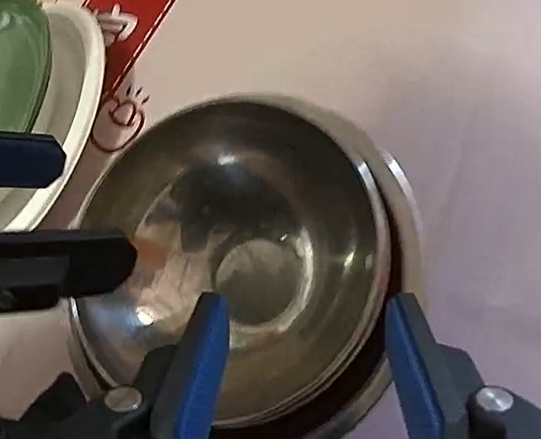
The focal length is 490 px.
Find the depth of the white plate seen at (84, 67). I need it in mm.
Looks like 297 mm.
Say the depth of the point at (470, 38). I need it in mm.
237 mm.
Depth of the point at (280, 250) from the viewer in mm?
Estimated at 189 mm.
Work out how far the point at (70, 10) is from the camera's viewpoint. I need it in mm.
I'd say 323 mm.
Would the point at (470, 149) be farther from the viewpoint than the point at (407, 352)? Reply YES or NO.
YES
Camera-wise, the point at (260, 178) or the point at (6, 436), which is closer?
The point at (6, 436) is closer.
